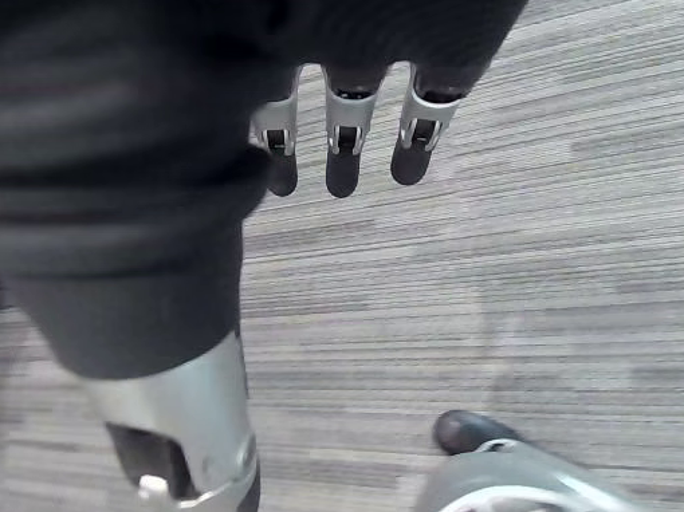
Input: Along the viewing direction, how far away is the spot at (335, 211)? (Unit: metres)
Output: Its depth is about 0.679 m.
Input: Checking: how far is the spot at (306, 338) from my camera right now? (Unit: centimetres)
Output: Close to 63.1 cm.
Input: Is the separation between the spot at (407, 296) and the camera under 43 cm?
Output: no
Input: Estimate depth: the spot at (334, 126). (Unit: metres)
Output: Roughly 0.142 m from the viewpoint.
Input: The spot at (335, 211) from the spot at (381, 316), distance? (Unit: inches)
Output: approx 7.6 in
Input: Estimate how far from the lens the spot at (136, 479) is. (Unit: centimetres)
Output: Around 5.9 cm.
